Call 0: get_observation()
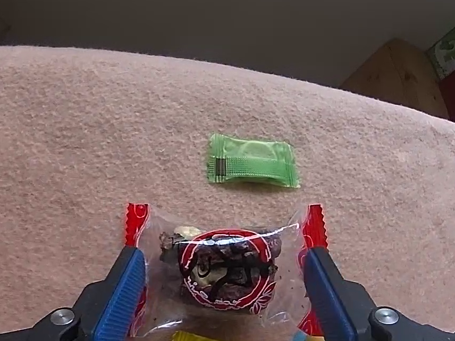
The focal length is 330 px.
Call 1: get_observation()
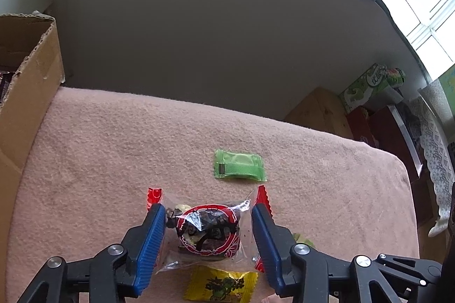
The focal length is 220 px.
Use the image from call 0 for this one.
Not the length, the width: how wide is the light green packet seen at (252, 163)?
about 0.022 m
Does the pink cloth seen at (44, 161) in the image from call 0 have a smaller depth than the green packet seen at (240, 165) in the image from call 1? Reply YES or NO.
YES
